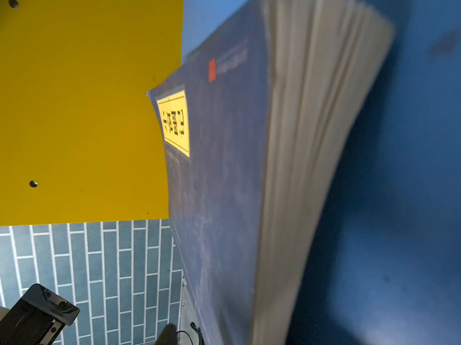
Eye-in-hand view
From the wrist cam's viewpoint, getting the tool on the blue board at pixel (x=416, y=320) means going up.
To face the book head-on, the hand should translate 0.011 m right and 0.082 m up.
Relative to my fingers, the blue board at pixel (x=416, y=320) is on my right.
